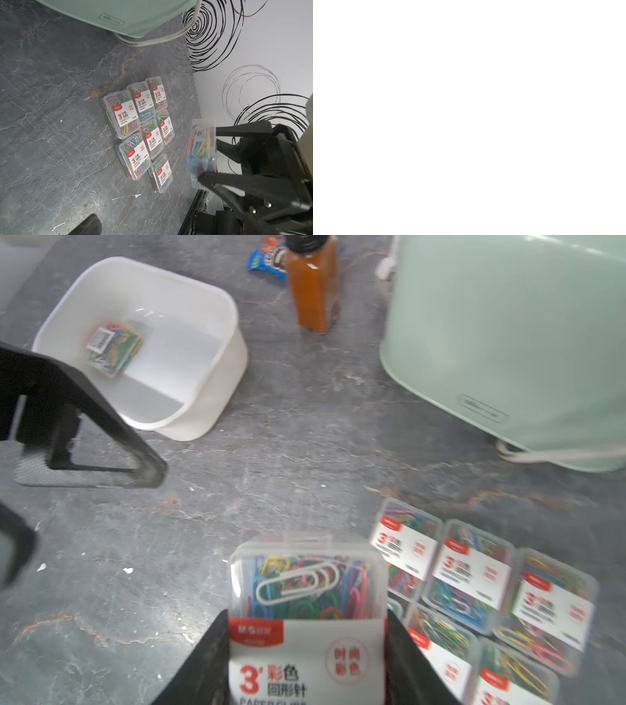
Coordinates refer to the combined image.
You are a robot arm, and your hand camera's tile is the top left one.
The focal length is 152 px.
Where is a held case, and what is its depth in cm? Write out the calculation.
Position in the image: (201, 147)
Opposite edges: (187, 154), (216, 154)
Size in the image = 216 - 187 = 29 px
Physical size ≈ 2.7 cm
Depth = focal length * physical size / size in the image = 152 * 2.7 / 29 = 14.2 cm
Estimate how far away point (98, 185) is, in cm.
23.6
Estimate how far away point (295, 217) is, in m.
0.135
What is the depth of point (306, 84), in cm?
48.0
